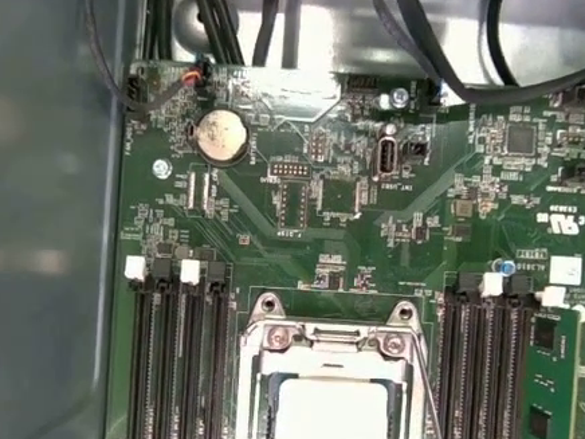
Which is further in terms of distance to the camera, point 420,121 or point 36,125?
point 420,121

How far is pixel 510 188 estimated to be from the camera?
21.9 centimetres

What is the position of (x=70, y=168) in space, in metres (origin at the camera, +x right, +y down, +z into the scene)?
(-0.073, -0.017, 0.177)

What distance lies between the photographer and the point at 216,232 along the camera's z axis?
21.7 cm

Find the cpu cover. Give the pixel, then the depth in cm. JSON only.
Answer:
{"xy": [334, 345], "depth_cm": 20.8}

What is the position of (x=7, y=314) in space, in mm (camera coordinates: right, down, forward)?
(-75, 25, 141)

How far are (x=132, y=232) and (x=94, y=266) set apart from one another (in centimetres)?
2.2

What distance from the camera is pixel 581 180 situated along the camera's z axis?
21.8 centimetres

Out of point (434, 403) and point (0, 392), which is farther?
point (434, 403)

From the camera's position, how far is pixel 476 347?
210mm

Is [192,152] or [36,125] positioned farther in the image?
[192,152]

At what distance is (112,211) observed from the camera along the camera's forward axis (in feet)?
0.698

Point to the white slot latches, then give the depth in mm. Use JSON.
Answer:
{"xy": [188, 271], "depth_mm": 197}

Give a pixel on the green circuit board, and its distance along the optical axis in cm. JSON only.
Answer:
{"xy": [325, 215], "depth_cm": 21.7}

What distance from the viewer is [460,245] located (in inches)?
8.53

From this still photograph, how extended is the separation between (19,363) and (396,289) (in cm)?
13.7

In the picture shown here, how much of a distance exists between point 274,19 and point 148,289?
0.128 meters

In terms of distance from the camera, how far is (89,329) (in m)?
0.199

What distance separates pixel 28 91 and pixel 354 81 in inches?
4.79

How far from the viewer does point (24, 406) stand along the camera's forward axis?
15.1cm
